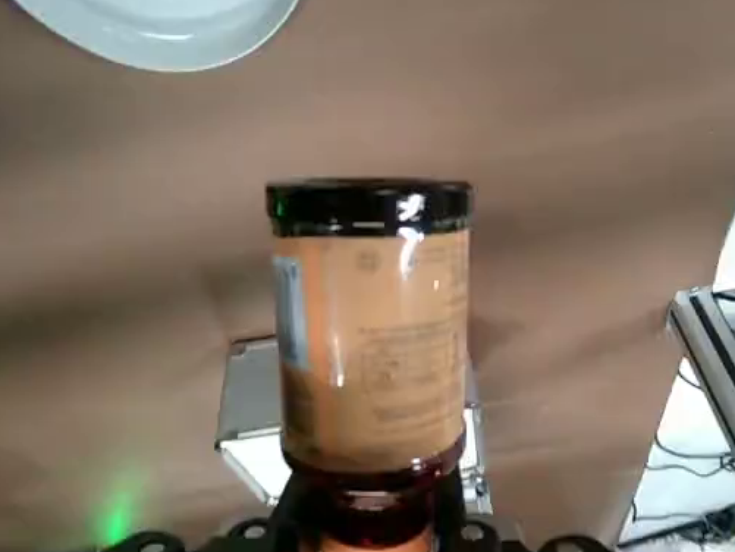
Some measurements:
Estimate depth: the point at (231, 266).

52.8 centimeters

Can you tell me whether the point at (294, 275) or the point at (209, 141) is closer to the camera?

The point at (294, 275)

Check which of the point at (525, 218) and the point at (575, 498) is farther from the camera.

The point at (575, 498)

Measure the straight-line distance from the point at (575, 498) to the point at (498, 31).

92.2 centimeters

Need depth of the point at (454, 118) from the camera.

42.4 centimeters

